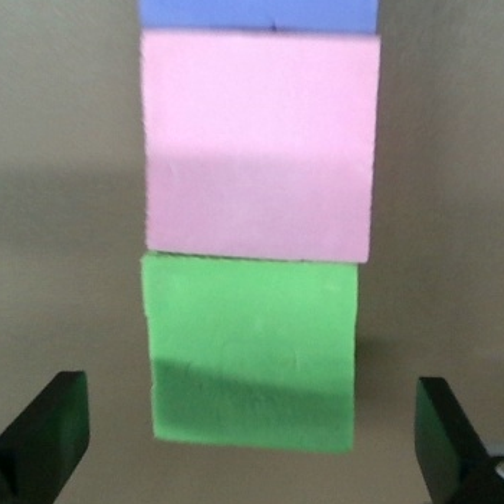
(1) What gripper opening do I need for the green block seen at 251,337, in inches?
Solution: Best guess: 2.3in.
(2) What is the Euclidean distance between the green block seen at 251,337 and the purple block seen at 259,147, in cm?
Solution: 5.3cm
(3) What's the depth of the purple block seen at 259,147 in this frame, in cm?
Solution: That's 14.2cm.
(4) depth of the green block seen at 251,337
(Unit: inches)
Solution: Roughly 6.1in from the viewpoint.
